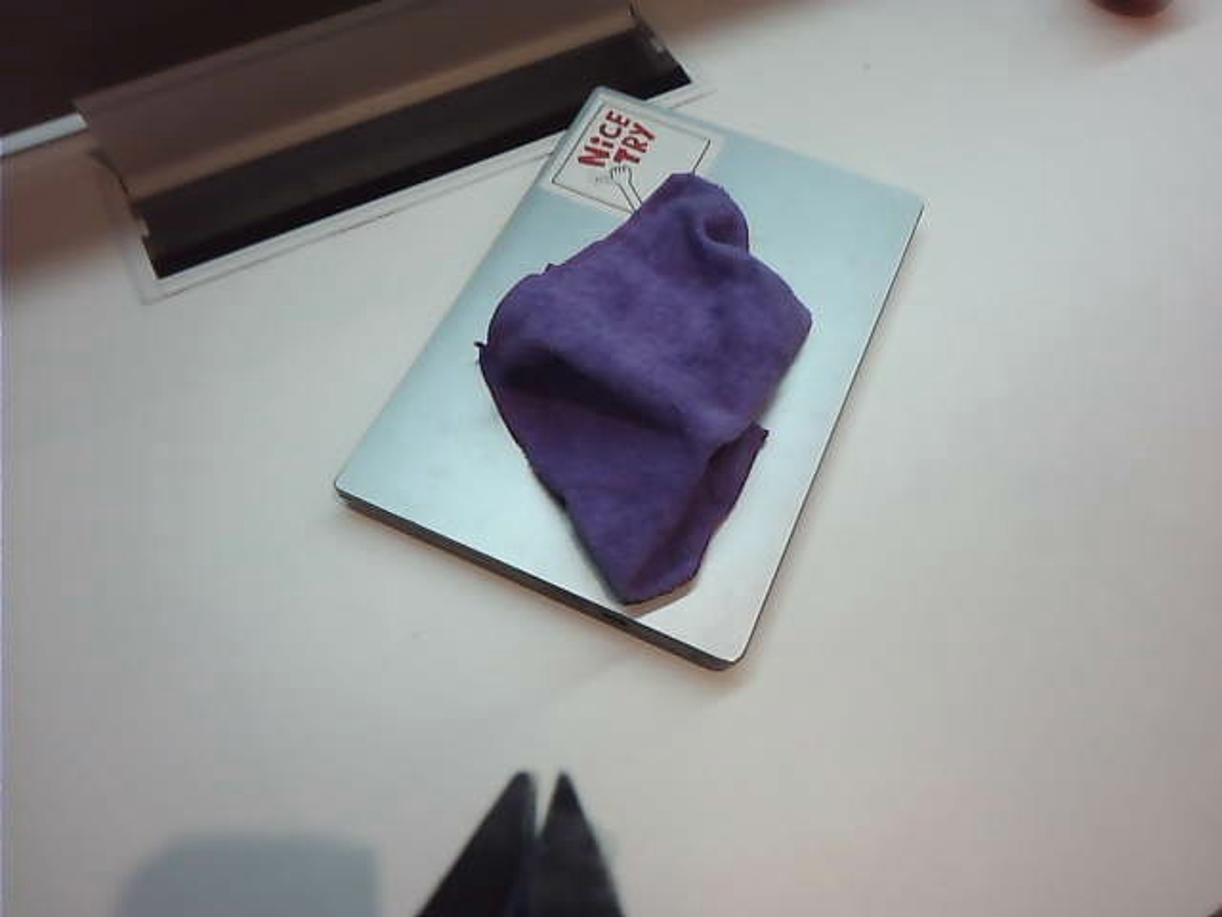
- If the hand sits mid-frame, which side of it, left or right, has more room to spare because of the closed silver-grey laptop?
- Left
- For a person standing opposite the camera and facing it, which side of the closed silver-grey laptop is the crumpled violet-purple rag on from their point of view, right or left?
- Right
